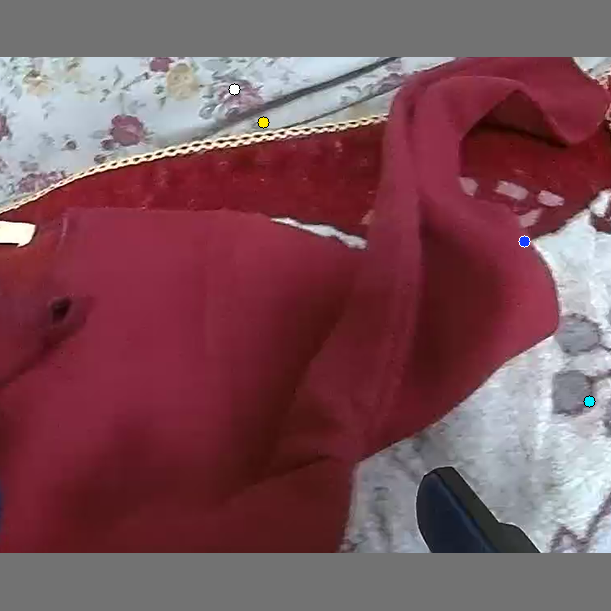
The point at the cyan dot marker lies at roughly 7 inches from the camera.
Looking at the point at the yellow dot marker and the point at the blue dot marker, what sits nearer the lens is the point at the blue dot marker.
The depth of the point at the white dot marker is 12 inches.
